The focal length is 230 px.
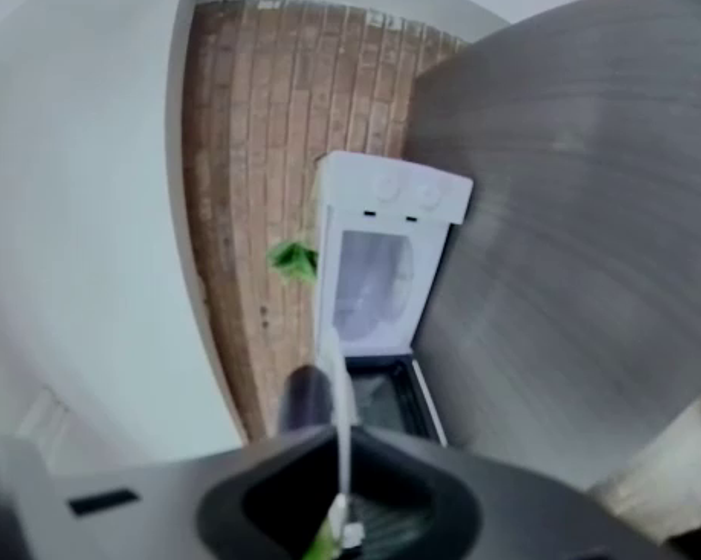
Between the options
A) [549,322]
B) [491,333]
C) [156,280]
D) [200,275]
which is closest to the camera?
[549,322]

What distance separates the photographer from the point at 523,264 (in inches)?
10.97

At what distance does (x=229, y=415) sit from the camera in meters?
0.96

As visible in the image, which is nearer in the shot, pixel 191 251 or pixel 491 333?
pixel 491 333

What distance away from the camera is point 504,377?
0.28 metres

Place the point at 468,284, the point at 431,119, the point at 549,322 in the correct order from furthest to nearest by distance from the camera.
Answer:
the point at 431,119 > the point at 468,284 > the point at 549,322

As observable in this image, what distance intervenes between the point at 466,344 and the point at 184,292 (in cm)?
79.3

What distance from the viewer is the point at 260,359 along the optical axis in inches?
38.71

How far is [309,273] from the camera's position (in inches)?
18.72

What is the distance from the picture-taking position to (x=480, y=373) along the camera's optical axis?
333mm

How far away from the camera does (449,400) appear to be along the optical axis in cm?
39.4

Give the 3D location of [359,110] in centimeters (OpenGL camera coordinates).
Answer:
(2.9, 50.5, -62.4)

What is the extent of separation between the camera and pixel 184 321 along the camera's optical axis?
68.6 centimetres

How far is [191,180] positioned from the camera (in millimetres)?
629

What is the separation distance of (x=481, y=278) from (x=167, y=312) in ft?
2.98

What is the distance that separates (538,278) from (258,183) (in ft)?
2.41

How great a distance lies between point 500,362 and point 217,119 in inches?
35.53

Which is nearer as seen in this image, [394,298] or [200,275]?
[394,298]

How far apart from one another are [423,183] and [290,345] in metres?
0.85

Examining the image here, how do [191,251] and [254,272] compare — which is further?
[254,272]

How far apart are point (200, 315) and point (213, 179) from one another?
1.543 ft

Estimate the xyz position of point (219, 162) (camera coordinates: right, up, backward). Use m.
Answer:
(-0.394, 0.372, -0.626)

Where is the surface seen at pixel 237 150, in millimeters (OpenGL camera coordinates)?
(-332, 401, -622)
